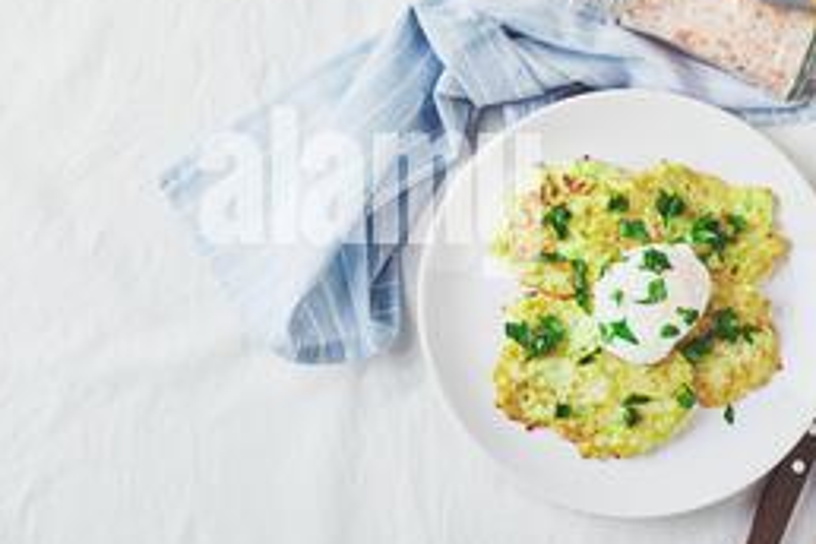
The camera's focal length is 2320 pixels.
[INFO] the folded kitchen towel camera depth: 125 centimetres
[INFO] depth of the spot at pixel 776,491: 121 centimetres
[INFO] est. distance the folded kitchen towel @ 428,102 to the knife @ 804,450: 27 centimetres
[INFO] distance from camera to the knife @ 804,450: 121 centimetres
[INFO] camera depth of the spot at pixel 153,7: 128 centimetres
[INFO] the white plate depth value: 122 centimetres
